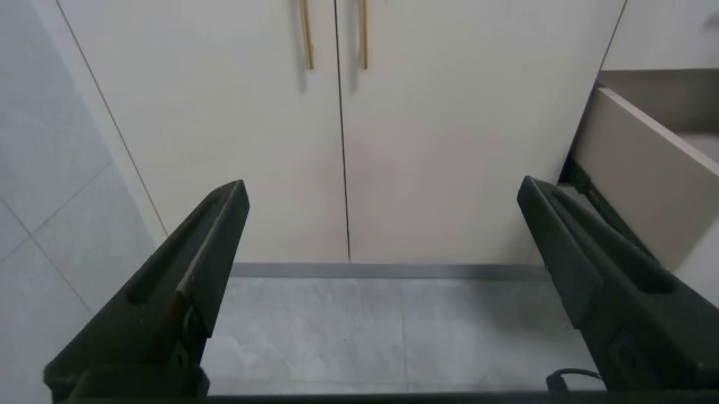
Depth check: which is nearer the camera, the cabinet doors at (x=449, y=113) or pixel (x=495, y=263)?
=> cabinet doors at (x=449, y=113)
Pixel (x=484, y=115) is how far from the camera, in cm? Roughly is fine.
=> 62
For the log: distance between pixel (x=484, y=115) and the cabinet doors at (x=449, y=113), in cm? Roughly is fine.
=> 6
which is deeper pixel (x=448, y=94) or pixel (x=317, y=277)
=> pixel (x=317, y=277)
Kindly provide the distance between pixel (x=126, y=106) and pixel (x=317, y=277). Give it in cm. Roughly is fine.
=> 58
Tell me how far into the scene pixel (x=473, y=246) sits, measured from the camera. Give it in cm. Roughly is fine.
=> 82
So how far away from us is pixel (x=682, y=128) in this picture, in cm? Roughly is fine.
=> 67
what's the real distance pixel (x=495, y=263) to pixel (x=473, y=246)
Give it in cm. Roughly is fine.
=> 8
